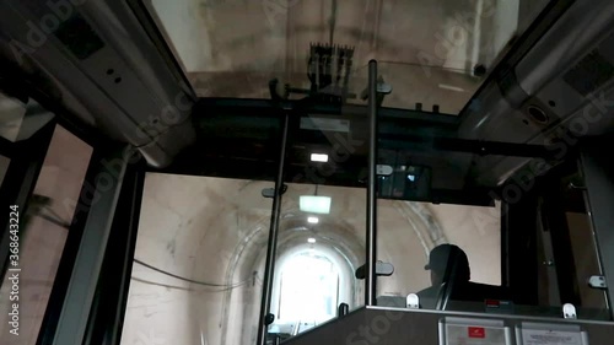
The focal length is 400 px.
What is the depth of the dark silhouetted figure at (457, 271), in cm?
156.6
